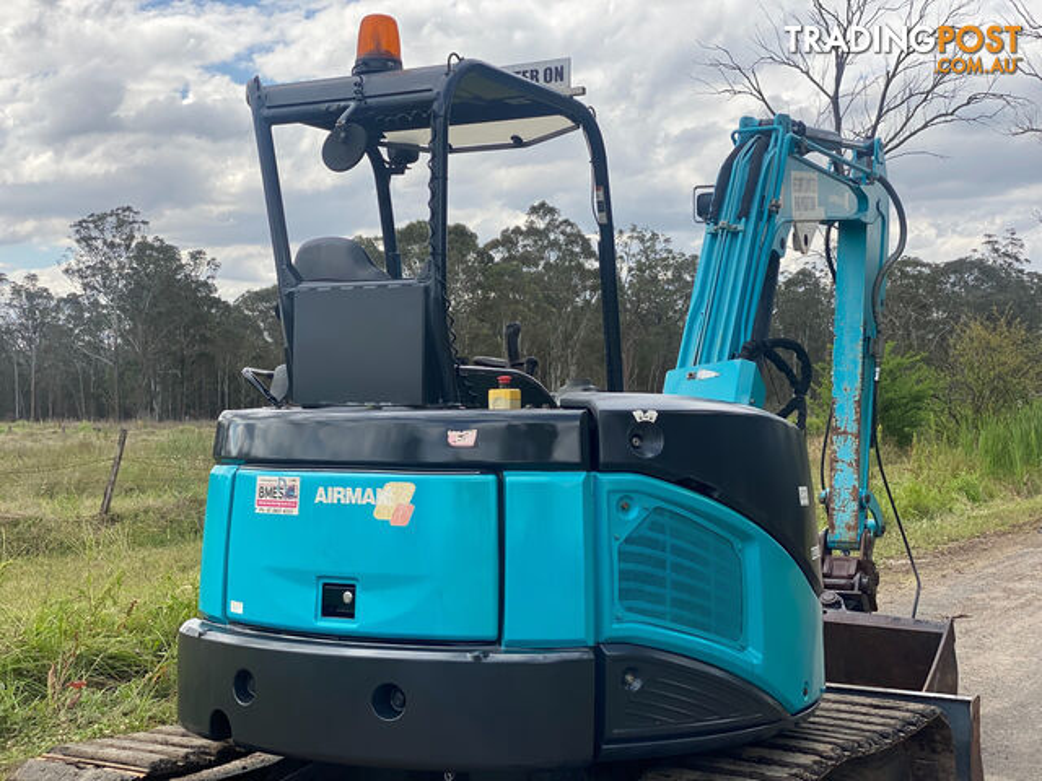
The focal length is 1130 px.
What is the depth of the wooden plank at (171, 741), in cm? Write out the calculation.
Endpoints: (119, 738), (222, 742)
Actual size ≈ 31.5 cm
Apparent size = sqrt((222 - 119)^2 + (742 - 738)^2) = 103 px
Depth = focal length * actual size / apparent size = 1130 * 31.5 / 103 = 345.6 cm
